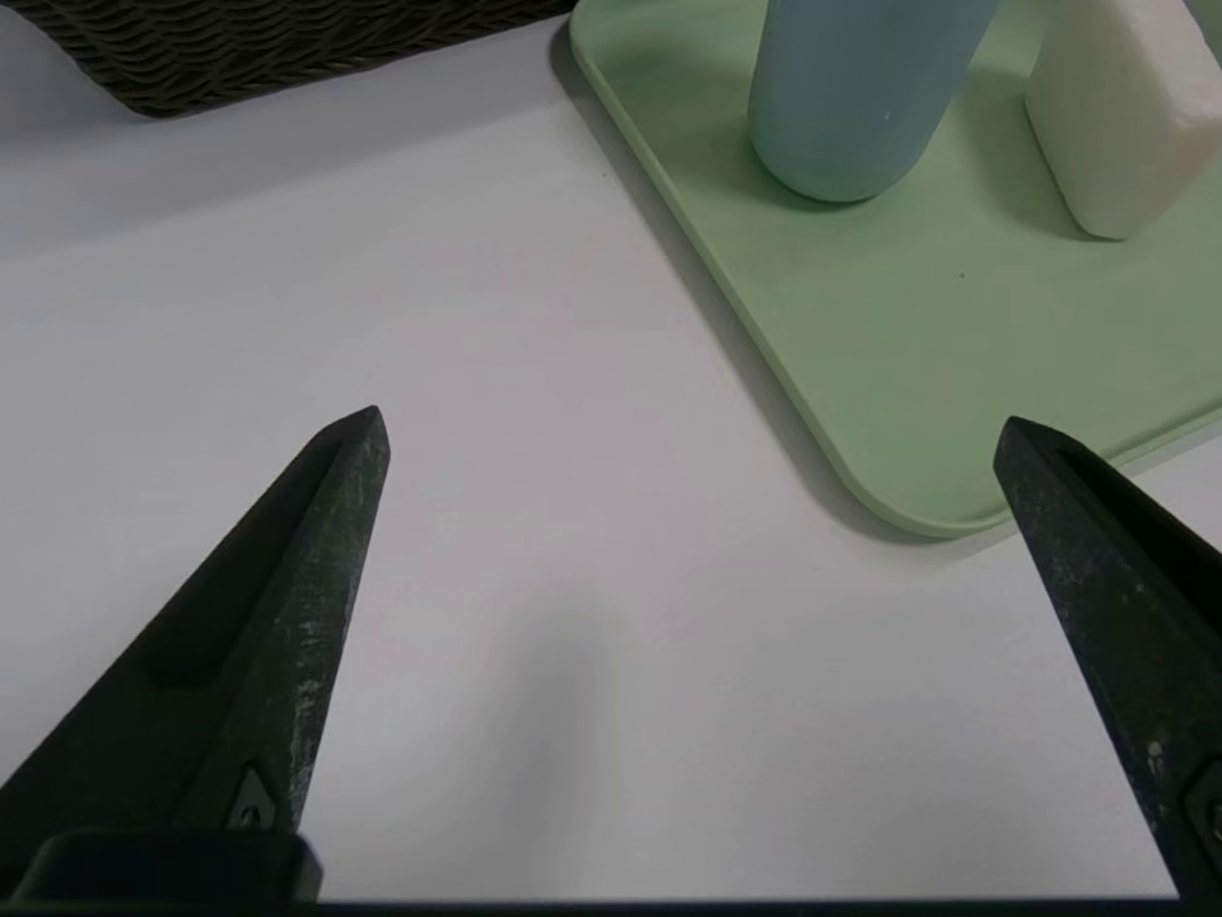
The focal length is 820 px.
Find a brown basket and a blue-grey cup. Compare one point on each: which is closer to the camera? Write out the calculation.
Brown basket: pixel (182, 55), depth ~ 28.2 cm
Blue-grey cup: pixel (861, 59), depth ~ 24.6 cm
Depths: 24.6 < 28.2
Closer to the camera: blue-grey cup
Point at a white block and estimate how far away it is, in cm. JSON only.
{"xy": [1132, 99], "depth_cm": 27.0}
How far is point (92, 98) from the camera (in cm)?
31.1
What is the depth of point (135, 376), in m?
0.257
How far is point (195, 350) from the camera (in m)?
0.263
